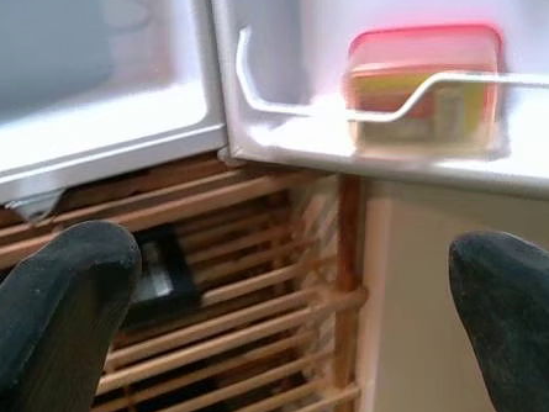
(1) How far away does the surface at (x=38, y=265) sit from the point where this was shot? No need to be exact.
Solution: Roughly 73 millimeters from the viewpoint.
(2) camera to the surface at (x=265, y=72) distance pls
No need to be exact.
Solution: It's 356 millimeters away.
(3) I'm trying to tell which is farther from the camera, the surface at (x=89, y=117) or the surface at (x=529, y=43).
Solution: Farther: the surface at (x=89, y=117)
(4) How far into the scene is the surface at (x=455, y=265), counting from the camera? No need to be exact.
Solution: Its depth is about 97 millimeters.
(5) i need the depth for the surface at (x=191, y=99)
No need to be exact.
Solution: Roughly 506 millimeters.
